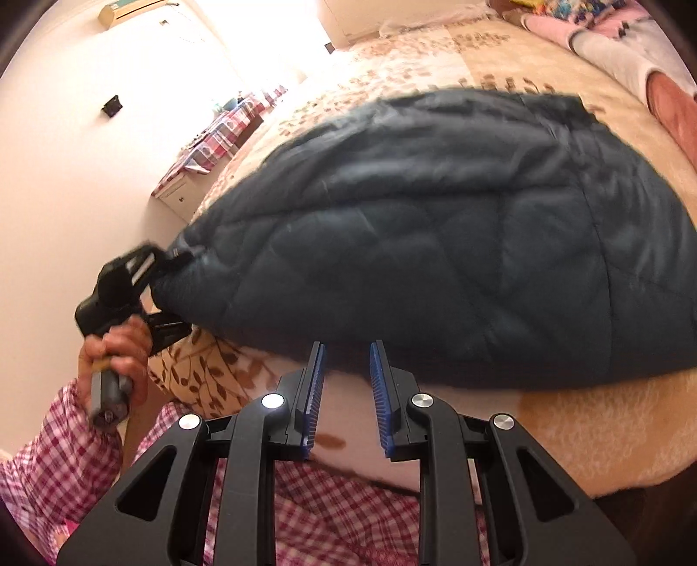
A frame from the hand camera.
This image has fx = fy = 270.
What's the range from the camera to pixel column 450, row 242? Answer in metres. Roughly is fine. 0.14
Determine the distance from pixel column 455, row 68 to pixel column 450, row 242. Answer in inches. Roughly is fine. 22
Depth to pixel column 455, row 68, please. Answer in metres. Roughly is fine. 0.40
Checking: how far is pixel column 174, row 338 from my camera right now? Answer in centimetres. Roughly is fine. 27
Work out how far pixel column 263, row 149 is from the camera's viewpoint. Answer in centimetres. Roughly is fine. 57
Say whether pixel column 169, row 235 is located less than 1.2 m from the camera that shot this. Nope
